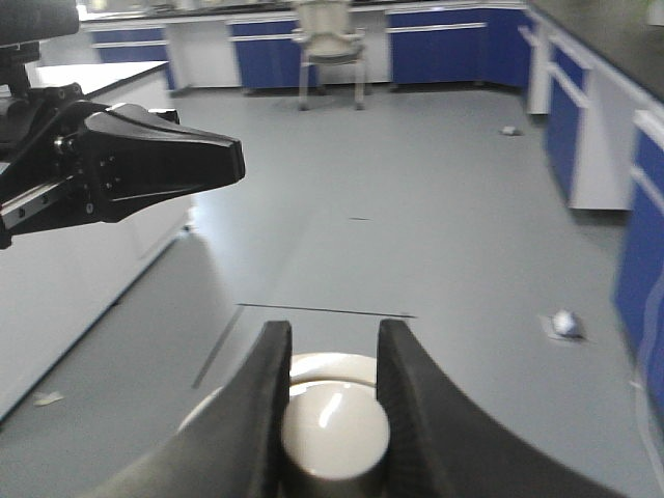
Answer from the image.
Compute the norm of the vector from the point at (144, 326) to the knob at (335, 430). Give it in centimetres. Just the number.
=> 186.1
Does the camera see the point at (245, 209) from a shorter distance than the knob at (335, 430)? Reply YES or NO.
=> NO
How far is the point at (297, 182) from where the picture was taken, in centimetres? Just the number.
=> 289.6
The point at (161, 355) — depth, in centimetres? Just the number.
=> 165.5
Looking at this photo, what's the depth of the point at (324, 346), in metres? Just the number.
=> 1.649
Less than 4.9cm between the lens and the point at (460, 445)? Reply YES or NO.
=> NO
